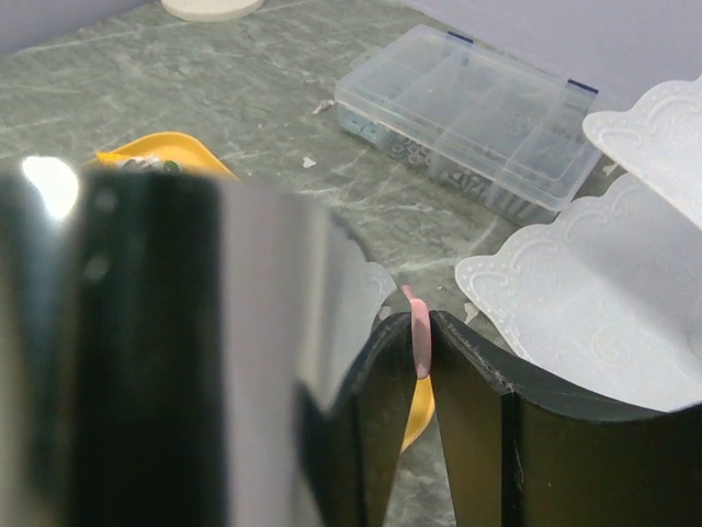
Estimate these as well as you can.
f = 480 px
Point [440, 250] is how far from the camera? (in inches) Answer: 14 inches.
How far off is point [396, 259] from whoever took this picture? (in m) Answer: 0.34 metres.
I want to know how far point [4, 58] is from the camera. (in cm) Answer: 46 centimetres.
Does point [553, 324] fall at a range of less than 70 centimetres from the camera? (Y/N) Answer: Y.
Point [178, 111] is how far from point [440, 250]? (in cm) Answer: 27 centimetres.
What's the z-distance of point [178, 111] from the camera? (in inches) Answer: 17 inches.
